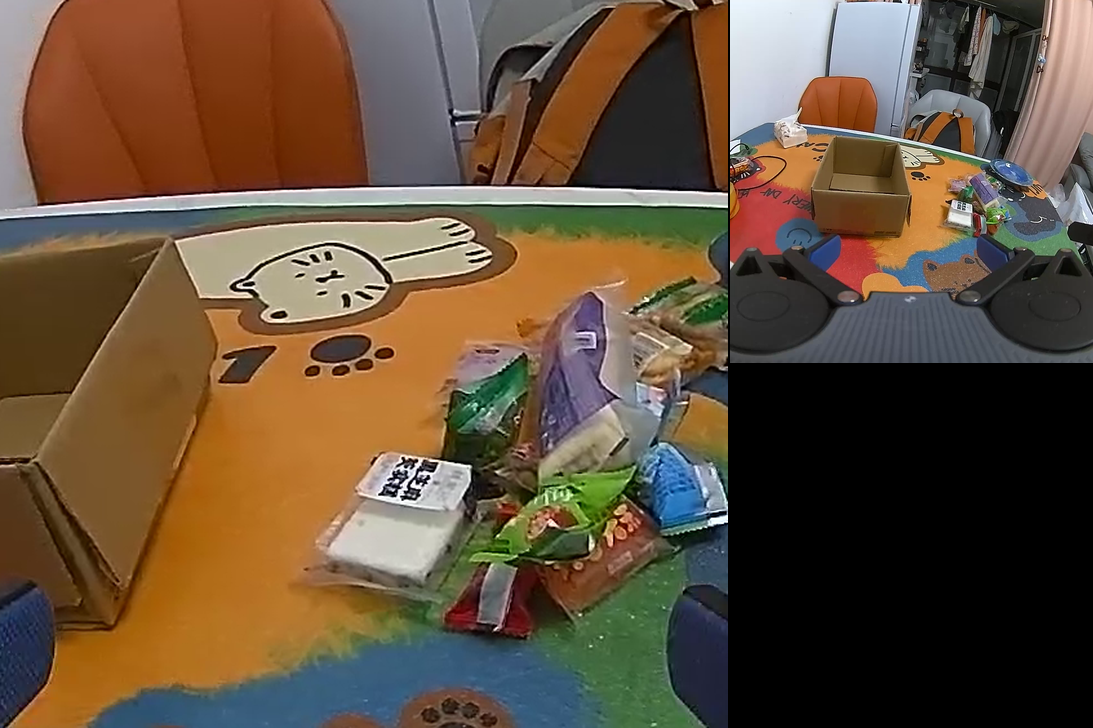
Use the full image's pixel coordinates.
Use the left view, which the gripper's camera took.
> Jaw opening for the white packet at pixel <398, 522>?
A) 5cm
B) 11cm
C) 1cm
D) 2cm
A
> Give me the depth of the backpack at pixel <649, 108>.
A) 51cm
B) 156cm
C) 89cm
D) 29cm
C
> how far apart the white packet at pixel <398, 522> and the backpack at pixel <649, 108>
A) 34cm
B) 123cm
C) 64cm
C
